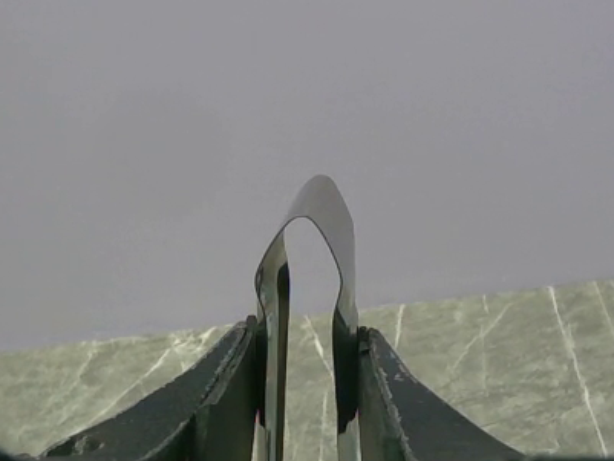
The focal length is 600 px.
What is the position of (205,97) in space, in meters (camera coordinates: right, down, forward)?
(-0.077, -0.101, 0.469)

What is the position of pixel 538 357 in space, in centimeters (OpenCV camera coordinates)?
(19.3, 10.6, 48.6)

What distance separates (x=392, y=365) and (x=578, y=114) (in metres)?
0.460

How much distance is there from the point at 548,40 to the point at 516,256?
0.642 feet

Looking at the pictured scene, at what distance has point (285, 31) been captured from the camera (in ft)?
1.480

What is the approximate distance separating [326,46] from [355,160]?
0.094 metres

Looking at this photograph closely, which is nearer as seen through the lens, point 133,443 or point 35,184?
point 133,443

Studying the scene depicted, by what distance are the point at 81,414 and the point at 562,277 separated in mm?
451

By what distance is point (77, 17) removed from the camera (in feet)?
1.430

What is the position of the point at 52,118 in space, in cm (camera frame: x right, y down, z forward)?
(-19.1, -8.4, 46.5)

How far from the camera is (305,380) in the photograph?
0.480 metres

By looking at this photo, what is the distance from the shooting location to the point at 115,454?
0.229ft

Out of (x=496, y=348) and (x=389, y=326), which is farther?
(x=389, y=326)

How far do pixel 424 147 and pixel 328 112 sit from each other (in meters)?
0.087

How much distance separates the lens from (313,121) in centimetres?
48.5

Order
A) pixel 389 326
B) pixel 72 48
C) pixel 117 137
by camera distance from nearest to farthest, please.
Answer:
pixel 72 48 < pixel 117 137 < pixel 389 326

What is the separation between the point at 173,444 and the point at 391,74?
1.424ft

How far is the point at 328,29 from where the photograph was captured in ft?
1.485

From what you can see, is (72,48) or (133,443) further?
(72,48)

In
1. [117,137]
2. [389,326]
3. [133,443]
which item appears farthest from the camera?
[389,326]

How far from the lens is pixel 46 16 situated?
17.09 inches

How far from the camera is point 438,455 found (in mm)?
70

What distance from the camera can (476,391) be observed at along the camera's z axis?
0.457m
